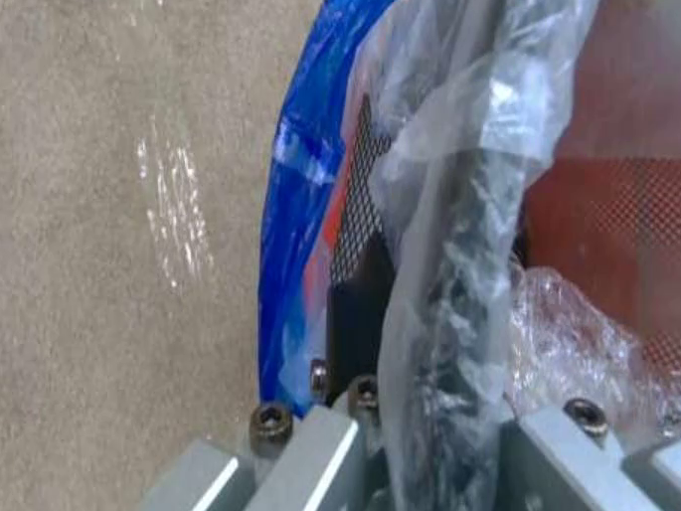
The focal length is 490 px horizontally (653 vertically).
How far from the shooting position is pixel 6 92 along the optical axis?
1.136ft

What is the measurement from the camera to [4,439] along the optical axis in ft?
1.06

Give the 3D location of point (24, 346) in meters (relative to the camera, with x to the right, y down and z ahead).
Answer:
(-0.218, 0.047, 0.333)

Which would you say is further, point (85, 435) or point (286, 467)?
point (85, 435)

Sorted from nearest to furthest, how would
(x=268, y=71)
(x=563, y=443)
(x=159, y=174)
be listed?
(x=563, y=443) → (x=159, y=174) → (x=268, y=71)

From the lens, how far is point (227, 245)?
39.1cm

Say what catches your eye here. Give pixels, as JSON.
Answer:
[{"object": "clear liner", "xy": [464, 212]}]

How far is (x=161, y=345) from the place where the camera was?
0.36 metres

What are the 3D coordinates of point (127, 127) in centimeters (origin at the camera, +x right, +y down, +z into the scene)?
(-16.2, -7.3, 37.3)

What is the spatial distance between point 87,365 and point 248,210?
0.15 m

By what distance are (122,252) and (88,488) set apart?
0.420 feet

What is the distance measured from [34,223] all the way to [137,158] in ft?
0.26

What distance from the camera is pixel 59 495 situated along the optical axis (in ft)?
1.09

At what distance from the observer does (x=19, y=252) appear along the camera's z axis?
1.109ft

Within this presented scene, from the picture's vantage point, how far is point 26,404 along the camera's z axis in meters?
0.33

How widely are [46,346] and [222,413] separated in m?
0.13

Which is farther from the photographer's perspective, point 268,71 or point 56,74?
point 268,71

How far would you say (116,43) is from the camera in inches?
14.82
